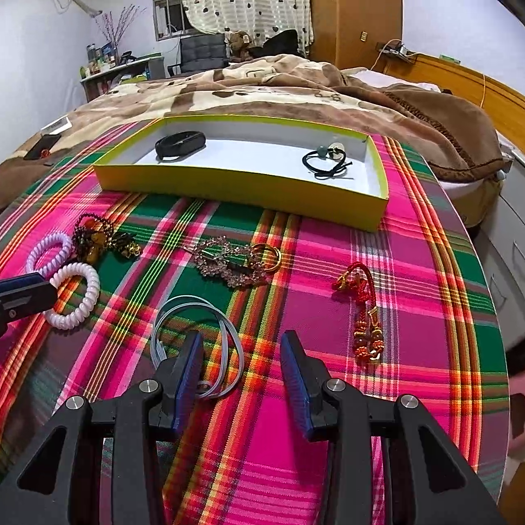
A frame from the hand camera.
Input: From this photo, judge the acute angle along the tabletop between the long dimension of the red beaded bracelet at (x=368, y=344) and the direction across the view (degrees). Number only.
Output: 84
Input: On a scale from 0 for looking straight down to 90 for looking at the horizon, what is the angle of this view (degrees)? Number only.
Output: 41
